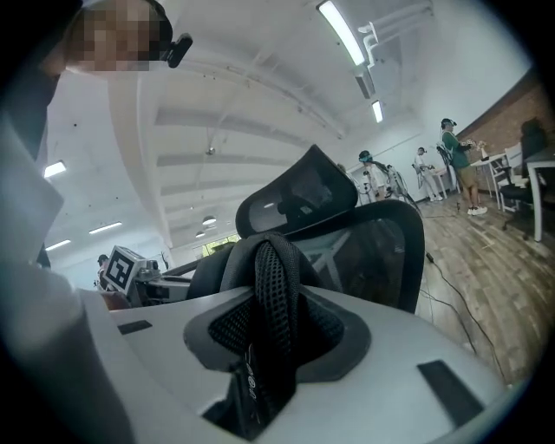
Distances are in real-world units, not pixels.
distance from the point at column 210, row 132 to the point at column 292, row 135 is roughly 2.6 m
The distance from the camera to the point at column 216, row 132 is 2.7 m.
From the camera's viewpoint, the closer of the point at column 210, row 132 and the point at column 210, row 149 is the point at column 210, row 149.
Measured in 3D, the distance from the point at column 377, row 126 to the point at column 216, row 132 is 5.3 m.
Between the point at column 375, row 260 and the point at column 292, row 135, the greater distance from the camera belongs to the point at column 292, row 135.
The point at column 245, row 158 has a depth from the camera of 4.4 m.
